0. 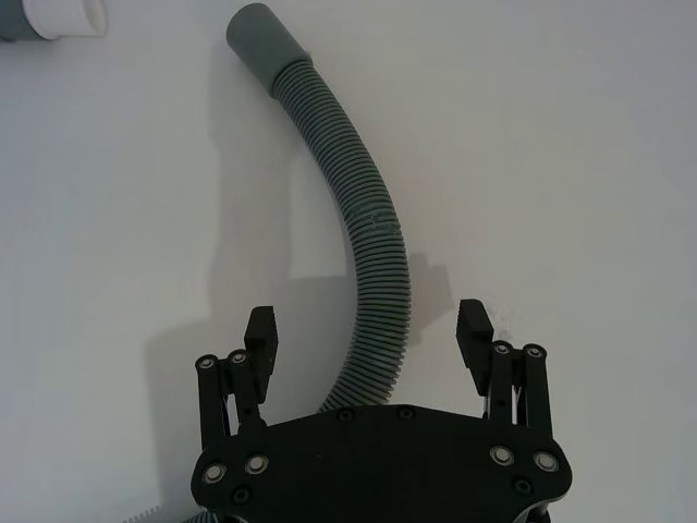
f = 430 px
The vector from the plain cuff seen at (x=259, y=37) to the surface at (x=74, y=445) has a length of 19.8 centimetres.
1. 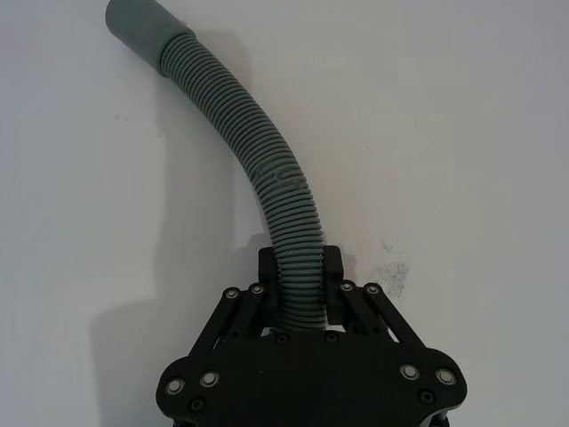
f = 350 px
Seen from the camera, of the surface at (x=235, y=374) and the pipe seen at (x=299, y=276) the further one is the pipe seen at (x=299, y=276).
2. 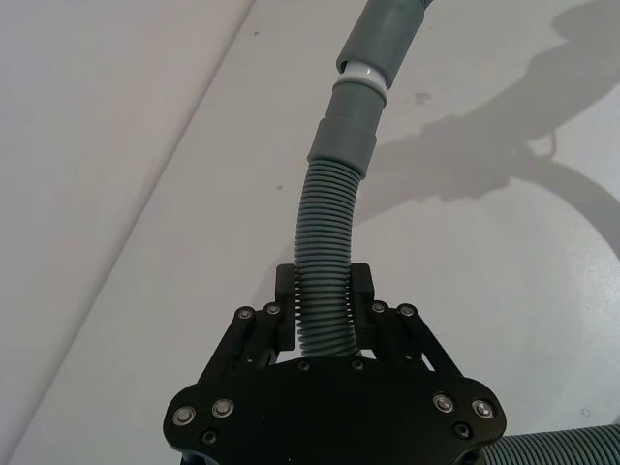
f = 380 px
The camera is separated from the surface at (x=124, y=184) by 39.7 centimetres.
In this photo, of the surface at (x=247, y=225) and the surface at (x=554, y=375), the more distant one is the surface at (x=247, y=225).
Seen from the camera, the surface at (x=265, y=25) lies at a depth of 50.6 centimetres.
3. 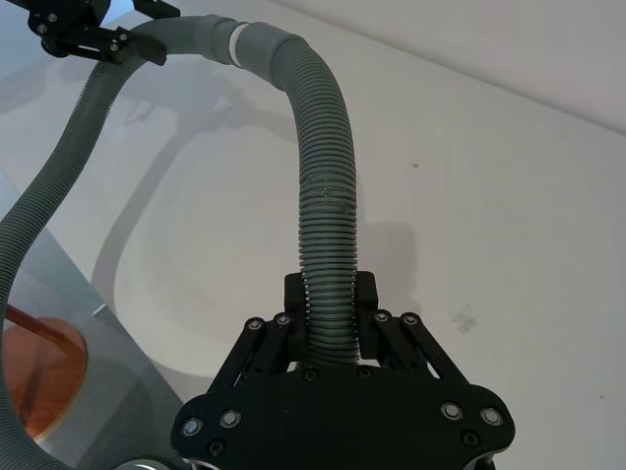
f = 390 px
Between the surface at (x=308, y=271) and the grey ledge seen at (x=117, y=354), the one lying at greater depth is the grey ledge seen at (x=117, y=354).
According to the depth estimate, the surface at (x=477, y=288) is 31.3 centimetres from the camera.
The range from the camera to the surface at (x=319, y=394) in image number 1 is 9.9 centimetres.
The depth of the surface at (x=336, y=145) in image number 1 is 17.0 centimetres.
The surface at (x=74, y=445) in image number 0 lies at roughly 18.5 centimetres from the camera.
